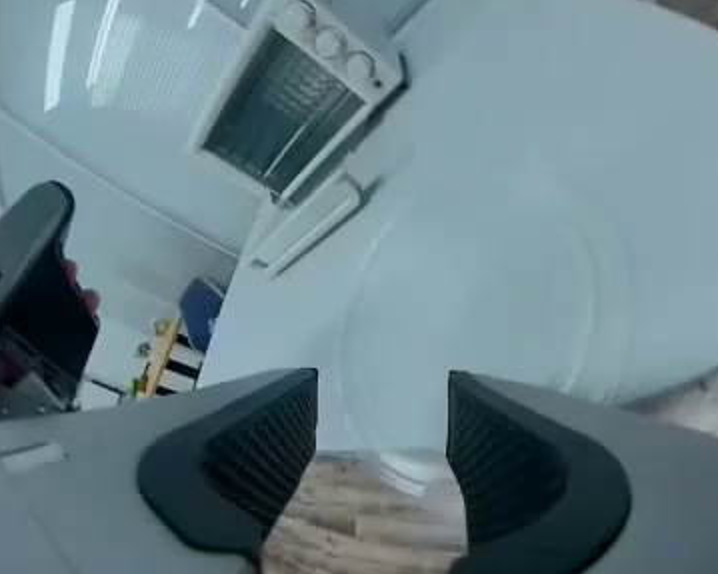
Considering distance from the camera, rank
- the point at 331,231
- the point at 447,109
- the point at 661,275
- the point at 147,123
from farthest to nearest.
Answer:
the point at 147,123 → the point at 331,231 → the point at 447,109 → the point at 661,275

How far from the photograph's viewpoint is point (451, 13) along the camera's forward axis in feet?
1.49

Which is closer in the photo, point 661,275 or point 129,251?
point 661,275

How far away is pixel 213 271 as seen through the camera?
6.110 ft

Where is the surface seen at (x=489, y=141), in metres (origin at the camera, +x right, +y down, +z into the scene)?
(0.124, -0.136, 0.248)

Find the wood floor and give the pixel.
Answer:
(359, 525)

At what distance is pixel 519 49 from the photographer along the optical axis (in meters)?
0.25

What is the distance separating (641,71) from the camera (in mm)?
131

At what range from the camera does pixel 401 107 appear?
1.453ft

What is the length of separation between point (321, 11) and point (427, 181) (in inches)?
12.63

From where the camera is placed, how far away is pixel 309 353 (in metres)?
0.36

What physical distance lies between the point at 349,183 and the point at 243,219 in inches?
48.98

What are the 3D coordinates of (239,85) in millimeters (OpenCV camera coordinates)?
(-231, -363, 462)

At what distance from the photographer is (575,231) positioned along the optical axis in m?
0.16

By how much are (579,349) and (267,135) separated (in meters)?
0.81

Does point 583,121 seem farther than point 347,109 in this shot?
No

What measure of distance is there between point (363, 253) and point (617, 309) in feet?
0.88

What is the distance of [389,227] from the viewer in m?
0.33
